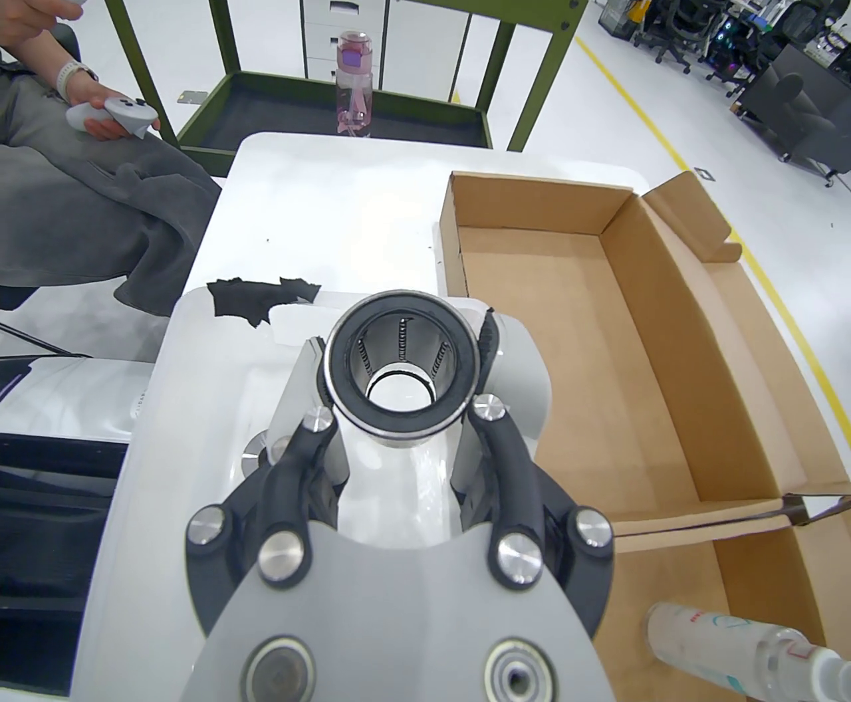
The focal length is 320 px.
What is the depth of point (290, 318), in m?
0.214
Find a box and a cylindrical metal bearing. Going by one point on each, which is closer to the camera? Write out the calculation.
Box: pixel (687, 425), depth ≈ 27.0 cm
Cylindrical metal bearing: pixel (367, 330), depth ≈ 11.3 cm
Comparison: 11.3 < 27.0
Answer: cylindrical metal bearing
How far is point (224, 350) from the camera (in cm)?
23.7
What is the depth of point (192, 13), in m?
2.065
